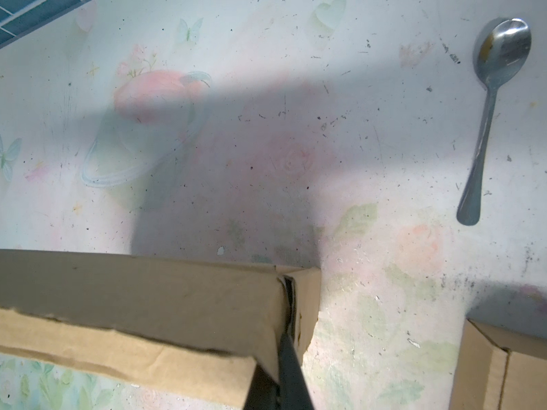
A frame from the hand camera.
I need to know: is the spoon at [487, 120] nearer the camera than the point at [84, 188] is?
Yes
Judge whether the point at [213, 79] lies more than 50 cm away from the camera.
No
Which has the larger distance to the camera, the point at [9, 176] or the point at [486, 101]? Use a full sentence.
Of the point at [9, 176] and the point at [486, 101], the one farther from the camera is the point at [9, 176].
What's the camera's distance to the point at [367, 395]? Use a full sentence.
The point at [367, 395] has a depth from the camera of 22.9 cm.
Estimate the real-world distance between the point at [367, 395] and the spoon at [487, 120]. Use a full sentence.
The spoon at [487, 120] lies at a distance from the point at [367, 395] of about 27.4 cm.
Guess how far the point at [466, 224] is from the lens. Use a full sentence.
The distance from the camera to the point at [466, 224] is 21.2 cm.
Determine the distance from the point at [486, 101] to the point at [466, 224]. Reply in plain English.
Straight-line distance, the point at [486, 101] to the point at [466, 224]: 10.7 cm.
